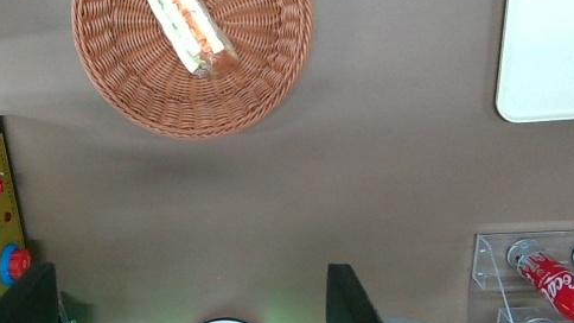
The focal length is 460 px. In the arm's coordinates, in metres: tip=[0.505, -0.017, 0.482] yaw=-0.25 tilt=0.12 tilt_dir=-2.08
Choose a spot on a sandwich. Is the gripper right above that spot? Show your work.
Sandwich: at (187, 24)
Going straight down, the gripper lands at: (228, 64)
Offset right in the picture ≈ -0.043 m
Offset up in the picture ≈ 0.061 m
Picture right, in the arm's axes = (cos(yaw), sin(yaw)) = (cos(-0.25), sin(-0.25)) = (0.969, -0.247)
Picture up, in the arm's axes = (-sin(yaw), cos(yaw)) = (0.247, 0.969)
Move = offset right × picture right + offset up × picture up = -0.043 × (0.969, -0.247) + 0.061 × (0.247, 0.969) = (-0.027, 0.070) m
Goal = tip + move = (0.505, -0.017) + (-0.027, 0.070) = (0.478, 0.053) m
Length of the move = √((-0.027)² + 0.070²) = 0.075 m
Lined up (within 0.02 m)? 0.075 ≥ 0.02, so no
